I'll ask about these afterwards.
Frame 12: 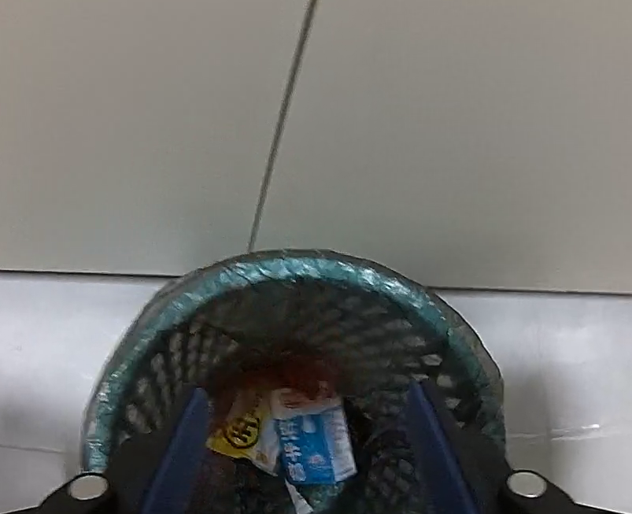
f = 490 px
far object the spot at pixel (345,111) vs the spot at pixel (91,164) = the spot at pixel (91,164)
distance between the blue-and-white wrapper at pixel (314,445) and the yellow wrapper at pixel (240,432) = 78 millimeters
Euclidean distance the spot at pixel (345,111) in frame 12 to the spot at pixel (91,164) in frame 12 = 147 millimeters
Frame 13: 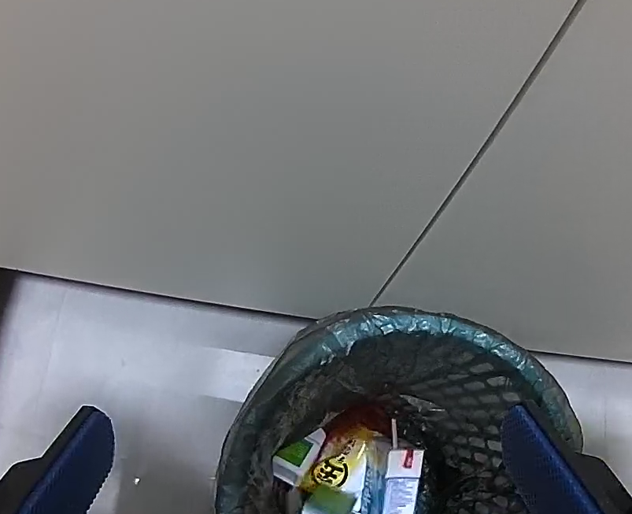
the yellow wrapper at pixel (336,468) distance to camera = 489 millimeters
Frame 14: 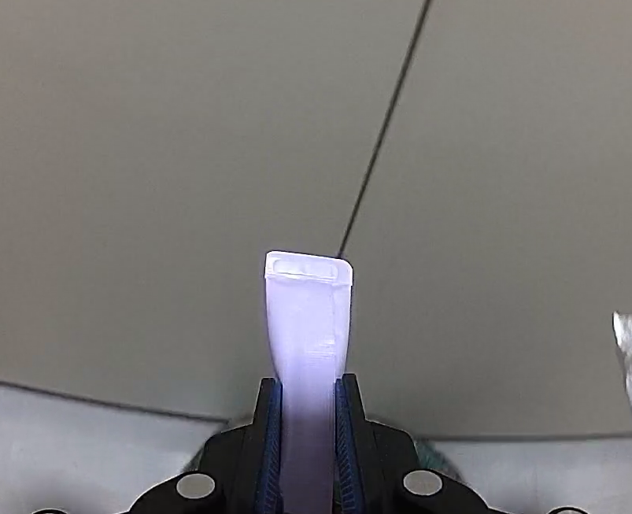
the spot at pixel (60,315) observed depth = 360 millimeters
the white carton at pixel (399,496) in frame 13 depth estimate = 465 millimeters
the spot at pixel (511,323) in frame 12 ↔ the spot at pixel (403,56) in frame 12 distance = 506 millimeters
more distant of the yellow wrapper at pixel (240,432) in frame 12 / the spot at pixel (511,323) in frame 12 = the spot at pixel (511,323) in frame 12
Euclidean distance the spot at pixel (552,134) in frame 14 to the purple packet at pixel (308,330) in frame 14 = 151 millimeters
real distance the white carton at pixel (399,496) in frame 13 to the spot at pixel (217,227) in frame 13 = 341 millimeters
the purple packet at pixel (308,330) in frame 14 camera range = 139 millimeters
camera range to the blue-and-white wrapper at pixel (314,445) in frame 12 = 467 millimeters
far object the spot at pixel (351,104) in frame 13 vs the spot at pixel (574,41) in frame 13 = the spot at pixel (351,104) in frame 13
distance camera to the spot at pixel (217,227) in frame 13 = 340 millimeters
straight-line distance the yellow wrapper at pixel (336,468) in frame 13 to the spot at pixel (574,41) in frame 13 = 464 millimeters
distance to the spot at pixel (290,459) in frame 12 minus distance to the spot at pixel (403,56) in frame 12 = 283 millimeters
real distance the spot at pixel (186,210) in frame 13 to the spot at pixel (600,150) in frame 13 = 256 millimeters
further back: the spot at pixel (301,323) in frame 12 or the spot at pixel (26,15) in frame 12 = the spot at pixel (301,323) in frame 12
